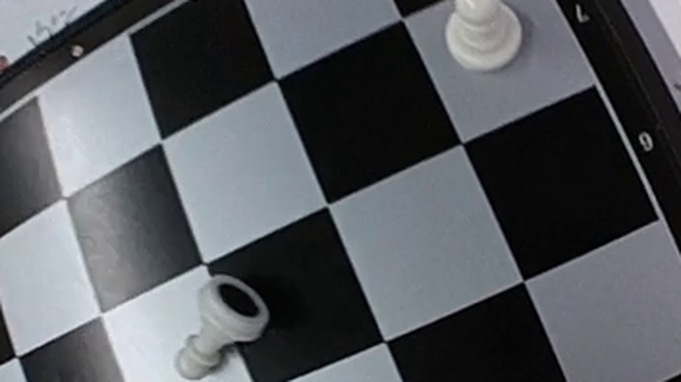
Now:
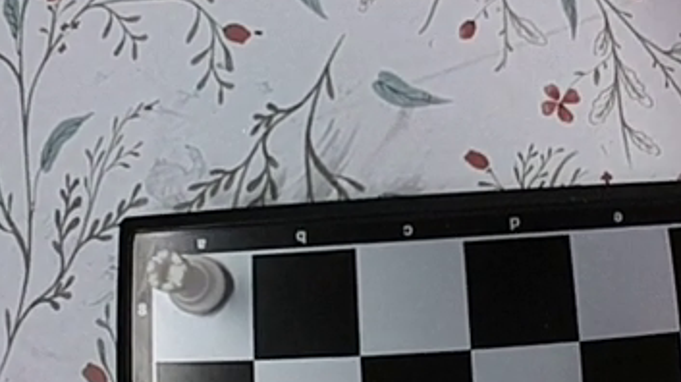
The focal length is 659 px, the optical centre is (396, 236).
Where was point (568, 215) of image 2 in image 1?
[34, 73]
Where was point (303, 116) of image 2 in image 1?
out of view
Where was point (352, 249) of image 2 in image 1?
out of view
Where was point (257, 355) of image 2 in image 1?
out of view
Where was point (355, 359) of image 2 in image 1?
out of view
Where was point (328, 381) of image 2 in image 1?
out of view
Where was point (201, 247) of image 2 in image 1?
out of view
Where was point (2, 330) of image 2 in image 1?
out of view
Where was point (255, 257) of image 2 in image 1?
out of view
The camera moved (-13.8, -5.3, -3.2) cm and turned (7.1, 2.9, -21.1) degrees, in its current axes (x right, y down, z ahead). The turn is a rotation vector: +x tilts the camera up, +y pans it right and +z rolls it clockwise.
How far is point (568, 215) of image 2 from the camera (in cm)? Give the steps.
Match in image 1: (34, 73)
Lens distortion: too large to triangulate
Depth: about 19.1 cm
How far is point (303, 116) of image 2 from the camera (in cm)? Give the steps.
Match in image 1: out of view, so can't triangulate
Depth: about 22.1 cm
